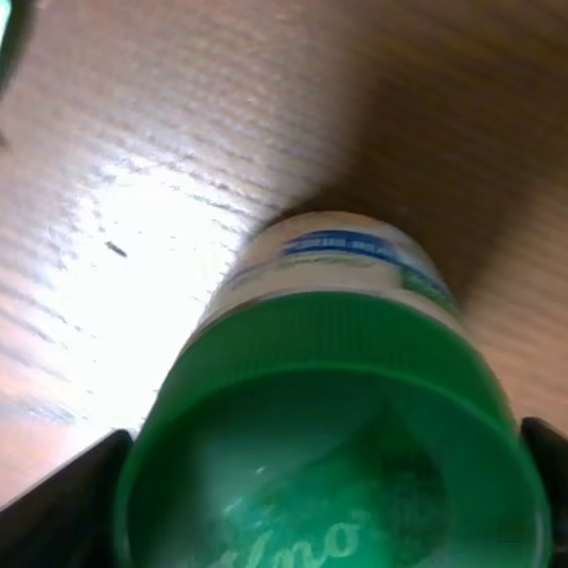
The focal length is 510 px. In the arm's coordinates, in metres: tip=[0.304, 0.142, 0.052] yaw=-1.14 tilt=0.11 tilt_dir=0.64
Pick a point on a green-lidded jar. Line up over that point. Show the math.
Green-lidded jar: pixel (328, 456)
Going straight down, the gripper lands at: (321, 327)
Error right in the picture ≈ 0.002 m
Error up in the picture ≈ 0.019 m (measured parallel to the ground, though from here the point appears below the landing spot)
Picture right, in the arm's axes = (cos(yaw), sin(yaw)) = (cos(-1.14), sin(-1.14)) = (0.418, -0.909)
Picture up, in the arm's axes = (-sin(yaw), cos(yaw)) = (0.909, 0.418)
Move = error right × picture right + error up × picture up = 0.002 × (0.418, -0.909) + 0.019 × (0.909, 0.418) = (0.018, 0.006) m
Target = tip + move = (0.304, 0.142) + (0.018, 0.006) = (0.322, 0.148) m
Length of the move = √(0.018² + 0.006²) = 0.019 m
Lined up before the move (within 0.02 m)? 0.019 < 0.02, so yes
